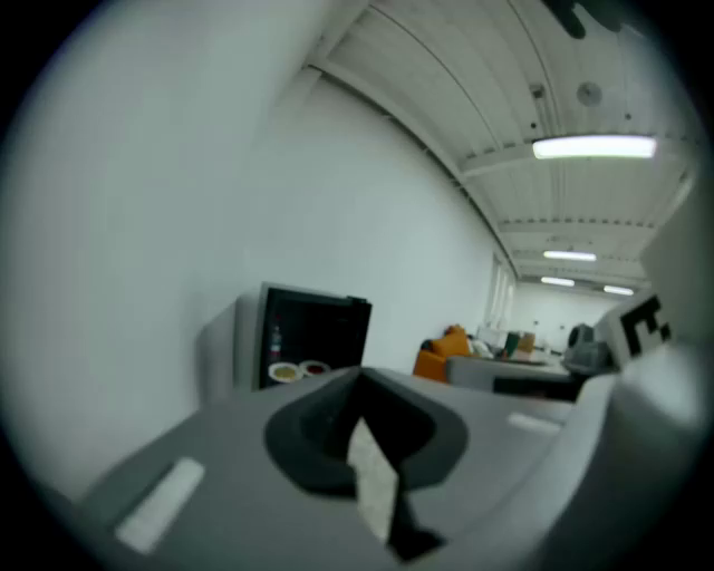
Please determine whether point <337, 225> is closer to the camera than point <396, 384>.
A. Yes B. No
B
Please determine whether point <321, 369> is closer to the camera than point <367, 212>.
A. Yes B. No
A
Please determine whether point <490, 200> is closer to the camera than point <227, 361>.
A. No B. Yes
A
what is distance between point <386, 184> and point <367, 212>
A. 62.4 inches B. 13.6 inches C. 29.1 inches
B
